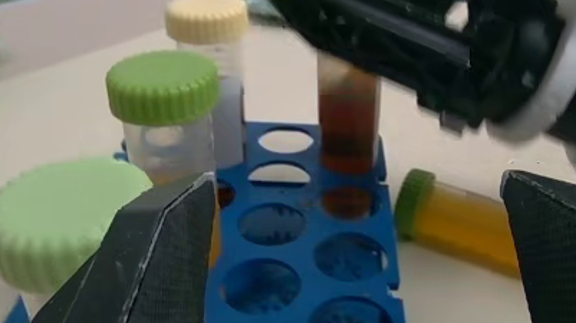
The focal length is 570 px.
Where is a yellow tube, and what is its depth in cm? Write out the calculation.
Position in the image: (466, 228)
Opposite edges: (452, 255), (473, 193)
Size in pixels = √((473 - 452)² + (255 - 193)²) = 65 px
Physical size ≈ 3.3 cm
Depth = focal length × physical size / size in pixels = 570 × 3.3 / 65 = 28.9 cm
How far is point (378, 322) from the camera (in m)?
0.187
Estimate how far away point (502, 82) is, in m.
0.200
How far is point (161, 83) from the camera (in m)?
0.168
